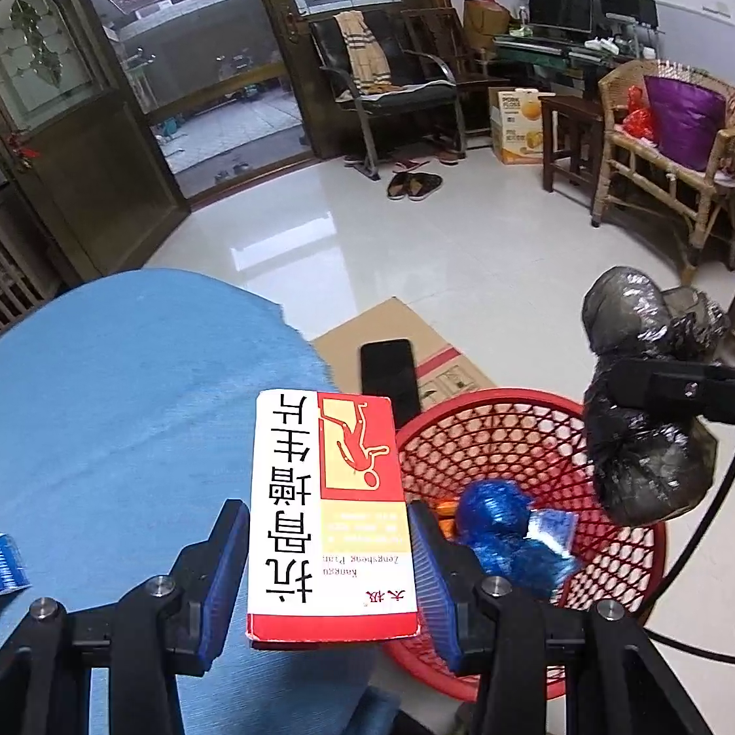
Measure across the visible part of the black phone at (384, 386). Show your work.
Physical size ≈ 7.3 cm
Endpoints: (360, 390), (417, 381)
Size in pixels = sqrt((417 - 360)^2 + (390 - 381)^2) = 58 px
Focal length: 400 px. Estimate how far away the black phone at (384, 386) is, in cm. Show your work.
Depth = focal length * physical size / size in pixels = 400 * 7.3 / 58 = 50.3 cm
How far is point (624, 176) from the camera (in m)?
1.041
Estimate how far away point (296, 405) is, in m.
0.131
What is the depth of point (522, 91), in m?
1.328
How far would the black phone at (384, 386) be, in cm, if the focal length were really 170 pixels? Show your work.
Depth = focal length * physical size / size in pixels = 170 * 7.3 / 58 = 21.4 cm
